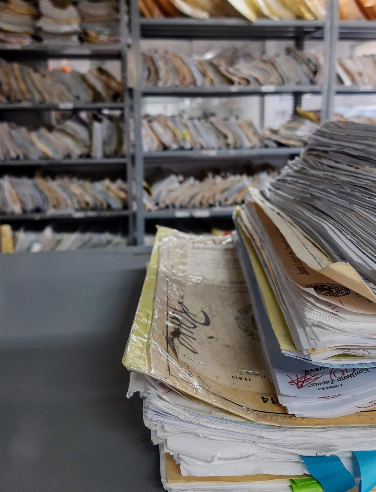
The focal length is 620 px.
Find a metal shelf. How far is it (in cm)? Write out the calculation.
Location: (230, 29)
Opposite edges: (141, 27), (323, 29)
Apparent size = √((323 − 141)² + (29 − 27)²) = 182 px
True size ≈ 88.0 cm
Depth = focal length × true size / apparent size = 620 × 88.0 / 182 = 299.8 cm
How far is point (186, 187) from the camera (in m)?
3.04
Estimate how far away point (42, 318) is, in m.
1.22
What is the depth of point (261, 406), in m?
0.96
